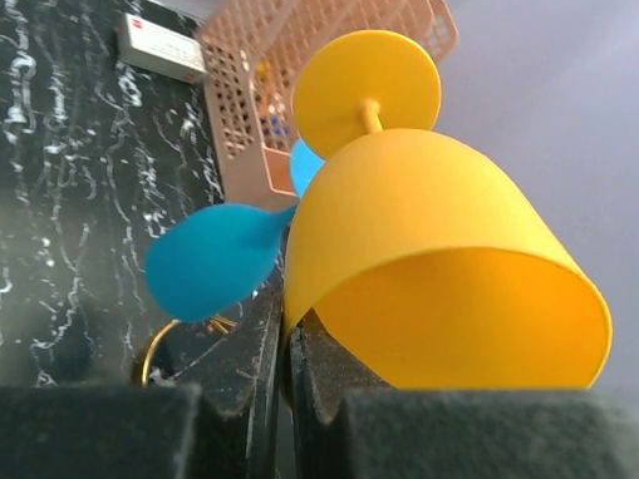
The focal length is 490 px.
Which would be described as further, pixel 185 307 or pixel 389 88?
pixel 185 307

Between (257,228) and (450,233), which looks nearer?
(450,233)

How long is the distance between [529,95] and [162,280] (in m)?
0.751

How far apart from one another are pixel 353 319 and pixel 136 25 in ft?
1.969

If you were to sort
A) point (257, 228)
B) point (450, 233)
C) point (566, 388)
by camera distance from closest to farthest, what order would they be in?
1. point (450, 233)
2. point (566, 388)
3. point (257, 228)

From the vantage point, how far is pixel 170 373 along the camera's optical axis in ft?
1.627

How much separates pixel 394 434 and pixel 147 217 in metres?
0.573

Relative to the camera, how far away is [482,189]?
0.122 m

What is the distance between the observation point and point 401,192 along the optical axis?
121 mm

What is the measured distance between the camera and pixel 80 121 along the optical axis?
0.546 metres

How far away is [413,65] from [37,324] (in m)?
0.394

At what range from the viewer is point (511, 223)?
112mm

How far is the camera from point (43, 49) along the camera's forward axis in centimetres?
54.4

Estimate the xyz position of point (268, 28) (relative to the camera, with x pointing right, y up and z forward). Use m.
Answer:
(-0.068, 0.277, 0.639)

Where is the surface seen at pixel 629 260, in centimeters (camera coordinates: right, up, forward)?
(46.3, -3.1, 75.7)

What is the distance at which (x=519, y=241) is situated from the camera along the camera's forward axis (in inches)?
4.16

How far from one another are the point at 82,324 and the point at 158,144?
0.257 metres

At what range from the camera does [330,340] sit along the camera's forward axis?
0.102 m

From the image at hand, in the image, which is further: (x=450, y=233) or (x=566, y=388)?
(x=566, y=388)

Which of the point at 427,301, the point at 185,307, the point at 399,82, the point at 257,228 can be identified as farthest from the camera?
the point at 185,307

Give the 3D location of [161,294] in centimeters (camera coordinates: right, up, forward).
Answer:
(-12.0, -4.1, 36.6)

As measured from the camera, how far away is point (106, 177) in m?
0.544

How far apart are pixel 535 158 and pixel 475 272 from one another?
0.764 metres
